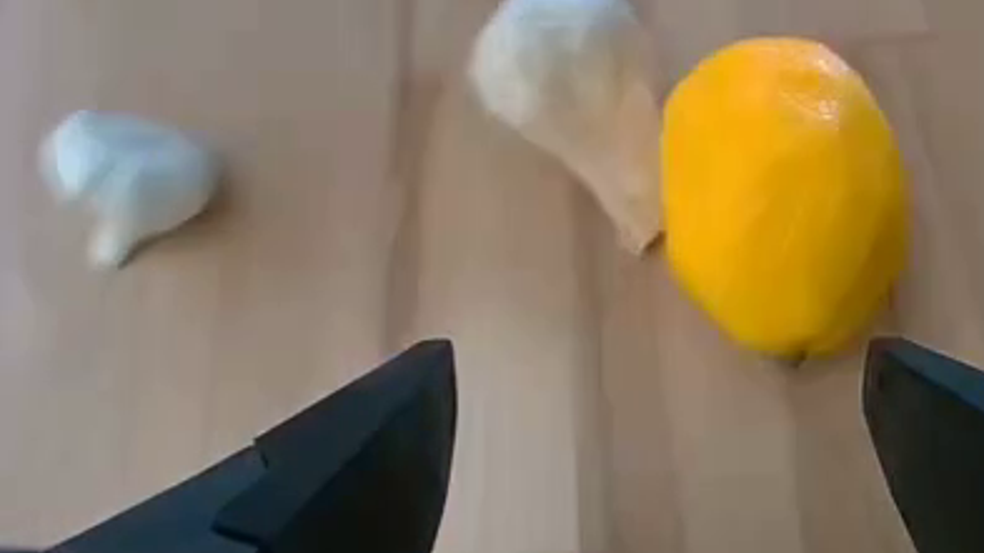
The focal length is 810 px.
With the photo rotated by one half turn, is the yellow lemon to the right or left of the garlic bulb?
left
Does moving the garlic bulb leftward, as the camera sees it, eat into the gap between it and the yellow lemon?
no
